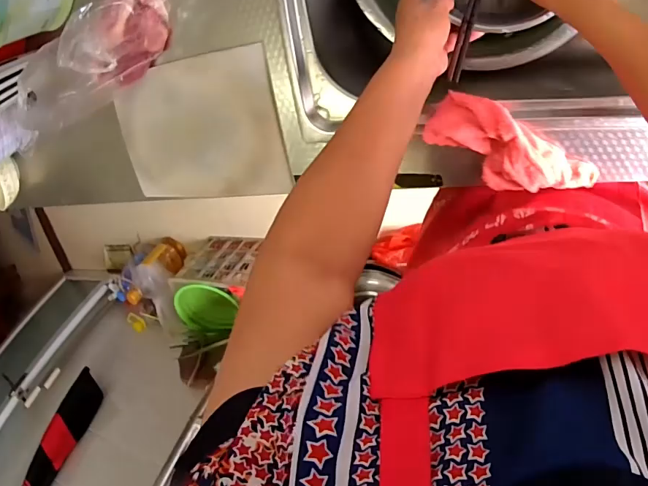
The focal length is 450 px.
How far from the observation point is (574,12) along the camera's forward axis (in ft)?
1.006

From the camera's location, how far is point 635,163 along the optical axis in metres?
0.395

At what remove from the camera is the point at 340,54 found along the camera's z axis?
52.7 centimetres

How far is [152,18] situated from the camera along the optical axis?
508mm

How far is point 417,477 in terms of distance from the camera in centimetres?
17.4

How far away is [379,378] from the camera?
0.232 meters

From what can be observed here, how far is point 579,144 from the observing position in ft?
1.343

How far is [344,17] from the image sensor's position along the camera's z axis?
53.8 centimetres
